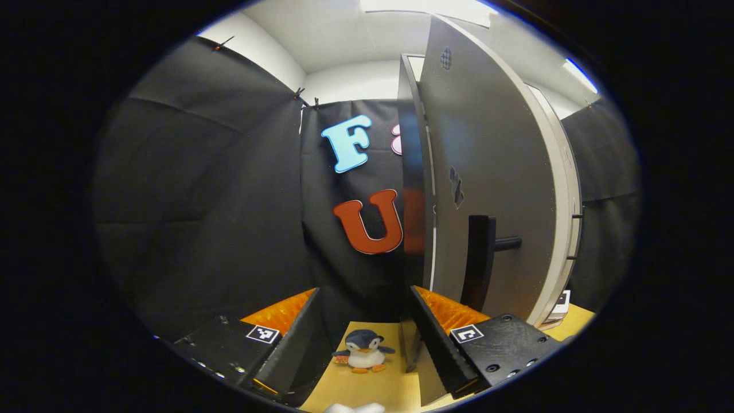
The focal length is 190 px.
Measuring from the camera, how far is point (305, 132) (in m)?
0.893

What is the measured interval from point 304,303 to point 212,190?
1.887 ft

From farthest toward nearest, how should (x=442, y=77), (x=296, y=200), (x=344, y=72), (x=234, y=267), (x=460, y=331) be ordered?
(x=344, y=72), (x=296, y=200), (x=234, y=267), (x=442, y=77), (x=460, y=331)

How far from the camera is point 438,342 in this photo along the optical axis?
0.066 m

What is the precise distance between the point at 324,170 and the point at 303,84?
1343 millimetres

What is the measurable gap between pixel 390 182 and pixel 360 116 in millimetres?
456

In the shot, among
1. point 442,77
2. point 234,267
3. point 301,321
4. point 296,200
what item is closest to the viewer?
point 301,321

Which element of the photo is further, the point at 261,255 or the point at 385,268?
the point at 385,268

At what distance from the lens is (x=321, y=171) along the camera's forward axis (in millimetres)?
901

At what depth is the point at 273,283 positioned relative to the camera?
24.61 inches

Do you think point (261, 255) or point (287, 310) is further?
point (261, 255)

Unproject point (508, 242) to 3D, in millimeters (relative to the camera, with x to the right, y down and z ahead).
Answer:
(99, 26, 104)

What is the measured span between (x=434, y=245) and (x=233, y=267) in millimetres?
629

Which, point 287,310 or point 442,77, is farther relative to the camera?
point 442,77

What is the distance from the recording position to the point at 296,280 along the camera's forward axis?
76.5cm

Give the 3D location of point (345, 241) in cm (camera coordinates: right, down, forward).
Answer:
(-12.7, 17.6, 90.8)

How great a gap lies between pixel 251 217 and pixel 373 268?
63.7cm

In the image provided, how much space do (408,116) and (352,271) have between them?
2.703 ft

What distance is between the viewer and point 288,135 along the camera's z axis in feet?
2.531

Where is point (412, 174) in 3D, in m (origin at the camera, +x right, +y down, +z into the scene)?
(0.101, -0.099, 0.443)

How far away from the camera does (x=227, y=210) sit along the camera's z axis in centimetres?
48.6

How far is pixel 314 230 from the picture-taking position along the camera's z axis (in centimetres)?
89.6

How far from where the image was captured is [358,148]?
907 mm
